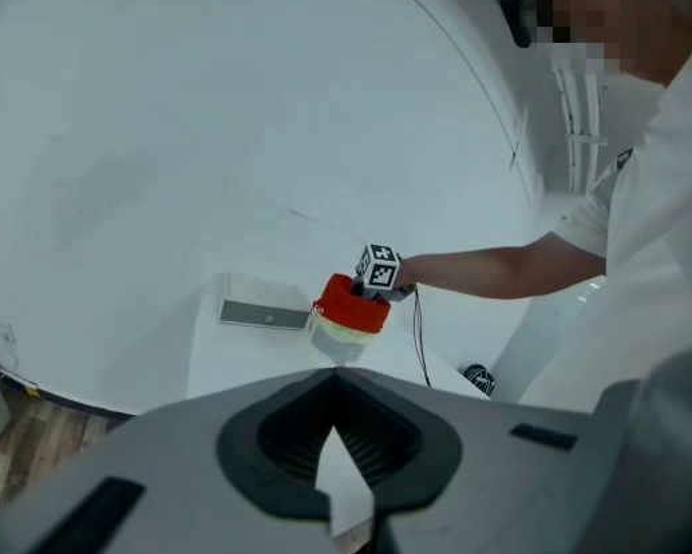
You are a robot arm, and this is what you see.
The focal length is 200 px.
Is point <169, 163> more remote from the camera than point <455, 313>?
no

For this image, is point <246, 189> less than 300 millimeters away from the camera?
no

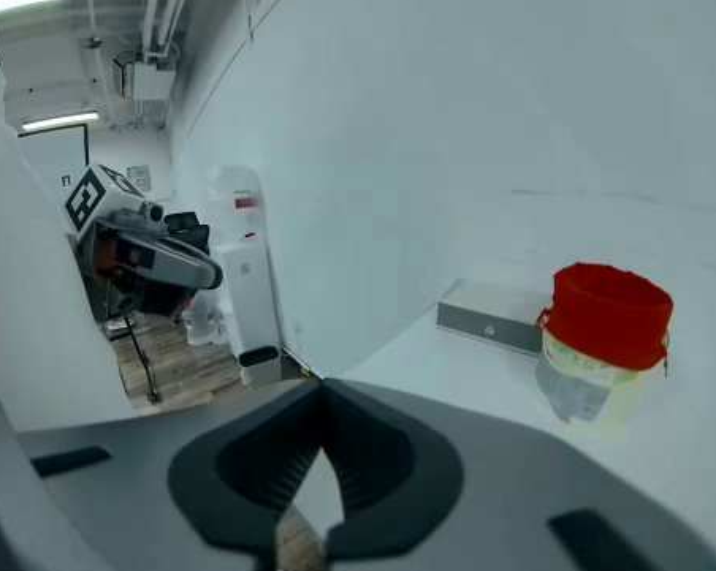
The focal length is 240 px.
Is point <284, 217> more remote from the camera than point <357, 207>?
yes

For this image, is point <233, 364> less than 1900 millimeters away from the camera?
yes

